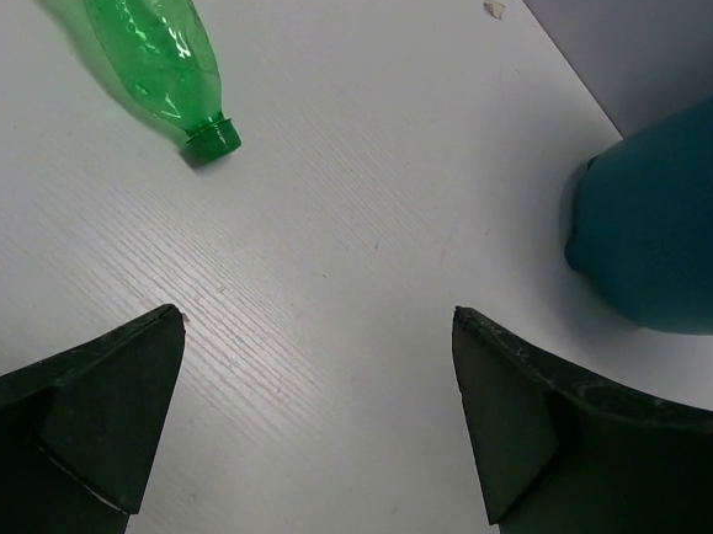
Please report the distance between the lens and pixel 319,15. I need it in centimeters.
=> The z-distance from the camera to pixel 319,15 is 38.5 cm.
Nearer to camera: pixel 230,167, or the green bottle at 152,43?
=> In the depth comparison of pixel 230,167 and the green bottle at 152,43, the closer one is the green bottle at 152,43.
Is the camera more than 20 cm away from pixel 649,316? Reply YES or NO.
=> YES
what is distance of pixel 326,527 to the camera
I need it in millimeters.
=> Seen from the camera, pixel 326,527 lies at a depth of 314 mm.
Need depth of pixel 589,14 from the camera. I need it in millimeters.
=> From the viewpoint of this photo, pixel 589,14 is 505 mm away.
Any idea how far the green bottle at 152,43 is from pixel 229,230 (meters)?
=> The distance from the green bottle at 152,43 to pixel 229,230 is 0.121 m.
